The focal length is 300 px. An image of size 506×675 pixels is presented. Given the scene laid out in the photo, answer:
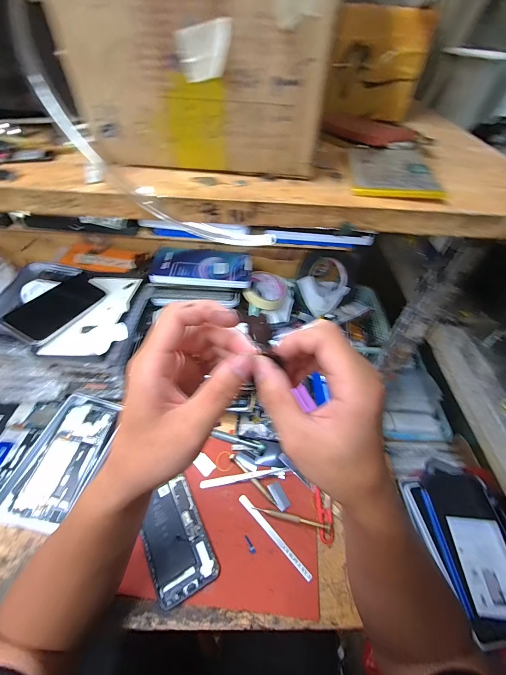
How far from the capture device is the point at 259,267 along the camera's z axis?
0.633m

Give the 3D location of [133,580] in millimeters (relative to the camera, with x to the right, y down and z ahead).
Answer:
(-143, 292, 355)

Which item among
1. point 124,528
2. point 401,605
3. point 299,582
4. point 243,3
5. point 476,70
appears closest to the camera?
point 243,3

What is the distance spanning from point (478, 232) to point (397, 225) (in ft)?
0.197

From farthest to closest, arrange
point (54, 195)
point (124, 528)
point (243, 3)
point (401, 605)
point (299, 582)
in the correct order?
point (299, 582) > point (401, 605) > point (124, 528) > point (54, 195) > point (243, 3)

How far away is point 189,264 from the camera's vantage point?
0.564 metres

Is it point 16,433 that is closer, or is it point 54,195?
point 54,195

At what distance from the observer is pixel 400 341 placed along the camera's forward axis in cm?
42.0

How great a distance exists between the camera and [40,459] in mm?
411

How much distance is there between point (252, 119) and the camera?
0.200 m

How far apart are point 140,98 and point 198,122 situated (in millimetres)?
40

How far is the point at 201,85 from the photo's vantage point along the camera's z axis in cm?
18.8

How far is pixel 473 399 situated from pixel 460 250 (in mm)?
159

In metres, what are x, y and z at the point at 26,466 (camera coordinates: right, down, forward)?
(-0.315, 0.179, 0.410)

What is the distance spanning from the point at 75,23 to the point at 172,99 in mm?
61

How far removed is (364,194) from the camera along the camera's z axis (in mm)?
213

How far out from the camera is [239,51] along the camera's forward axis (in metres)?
0.174

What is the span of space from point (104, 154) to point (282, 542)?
1.540 feet

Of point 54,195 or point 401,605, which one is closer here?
point 54,195

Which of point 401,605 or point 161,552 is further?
point 161,552

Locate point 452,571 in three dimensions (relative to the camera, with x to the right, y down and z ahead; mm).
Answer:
(253, 297, 374)

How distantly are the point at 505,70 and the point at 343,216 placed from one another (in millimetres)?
459

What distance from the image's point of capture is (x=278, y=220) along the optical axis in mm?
214
